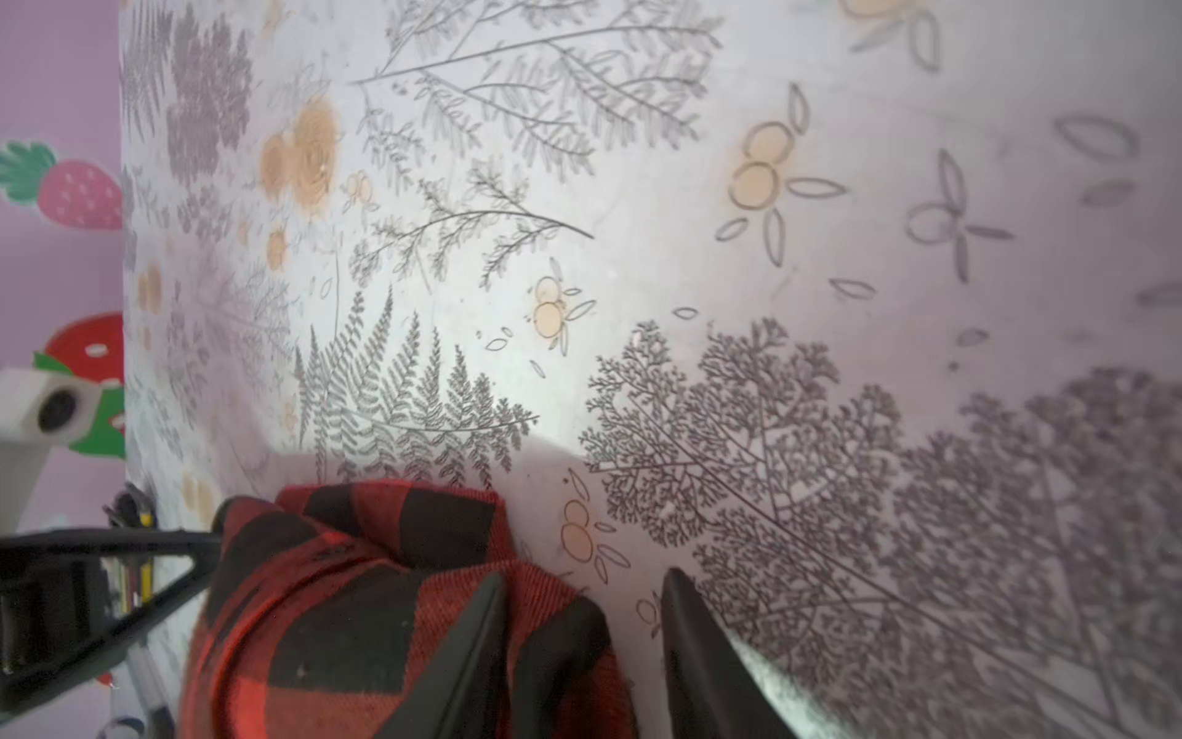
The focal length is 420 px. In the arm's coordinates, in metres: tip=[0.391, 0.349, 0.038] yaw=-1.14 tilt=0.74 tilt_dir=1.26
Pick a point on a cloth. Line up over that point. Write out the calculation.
Cloth: pixel (354, 568)
Going straight down, the gripper lands at: (621, 562)
Error right in the picture ≈ -0.081 m
Error up in the picture ≈ -0.011 m
Picture right, in the arm's axes = (cos(yaw), sin(yaw)) = (cos(-1.14), sin(-1.14)) = (0.418, -0.909)
Picture up, in the arm's axes = (-sin(yaw), cos(yaw)) = (0.909, 0.418)
Move = error right * picture right + error up * picture up = -0.081 * (0.418, -0.909) + (-0.011) * (0.909, 0.418) = (-0.044, 0.069) m
Goal = tip + move = (0.391, 0.349) + (-0.044, 0.069) = (0.347, 0.418) m
Length of the move = sqrt((-0.044)^2 + 0.069^2) = 0.082 m
Lined up to begin with (within 0.02 m)? 0.082 >= 0.02, so no
